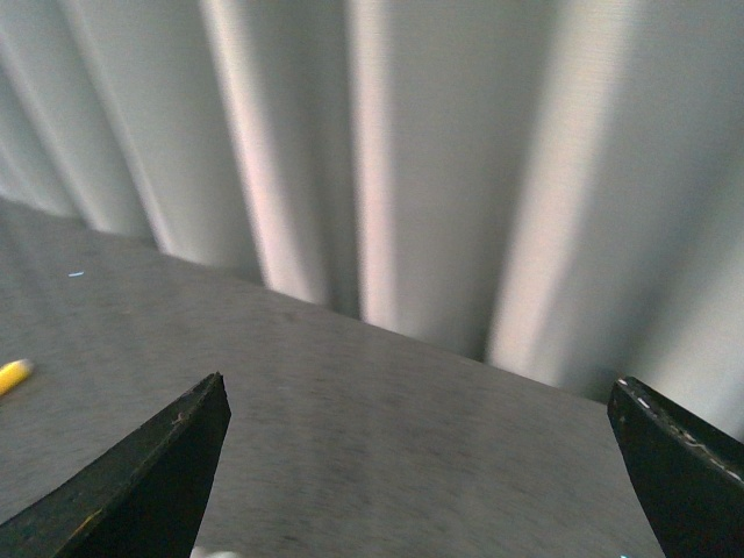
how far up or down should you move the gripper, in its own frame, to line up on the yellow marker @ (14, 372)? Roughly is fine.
0.19 meters down.
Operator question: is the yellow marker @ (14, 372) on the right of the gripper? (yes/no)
No.
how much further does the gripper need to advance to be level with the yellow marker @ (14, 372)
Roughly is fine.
Around 0.23 meters.
